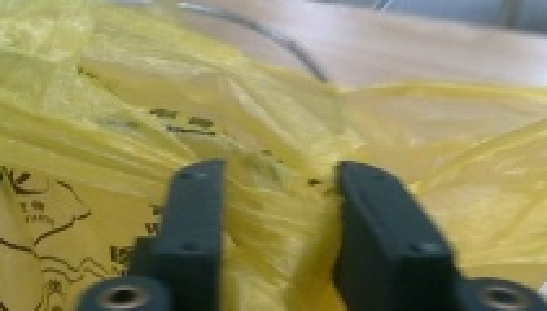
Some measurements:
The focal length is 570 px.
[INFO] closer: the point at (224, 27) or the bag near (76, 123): the bag near (76, 123)
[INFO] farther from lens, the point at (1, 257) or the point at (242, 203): the point at (1, 257)
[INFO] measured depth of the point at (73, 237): 153 mm
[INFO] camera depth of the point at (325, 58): 485 mm
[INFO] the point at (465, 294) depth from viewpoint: 71 mm
